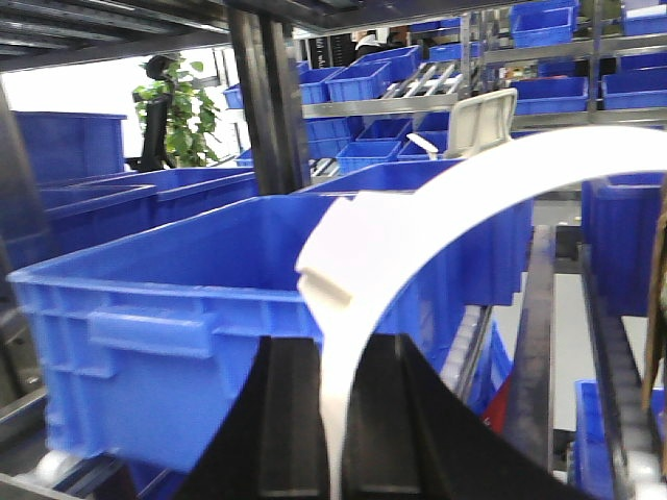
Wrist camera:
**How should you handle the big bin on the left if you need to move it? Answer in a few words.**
Grip its rim and keep it level.

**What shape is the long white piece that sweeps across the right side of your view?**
It is a curved arc that bends upward and off to the right.

**distance from camera to the pipe at (438, 204) (mm)? Answer in a sentence.**
The estimated depth of the pipe at (438, 204) from the camera is 97mm.

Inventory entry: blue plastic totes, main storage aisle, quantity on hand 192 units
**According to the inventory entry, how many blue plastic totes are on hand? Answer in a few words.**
192 units

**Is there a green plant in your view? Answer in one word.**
Yes

**What distance is the spot at (339, 256) from the camera at (mm)? Answer in a sentence.**
The spot at (339, 256) appears at a camera distance of 109mm.

**Determine whether the spot at (502, 227) or the spot at (64, 347) is closer to the camera. Answer in a sentence.**
Looking at the spot at (502, 227) and the spot at (64, 347), what sits nearer the lens is the spot at (64, 347).

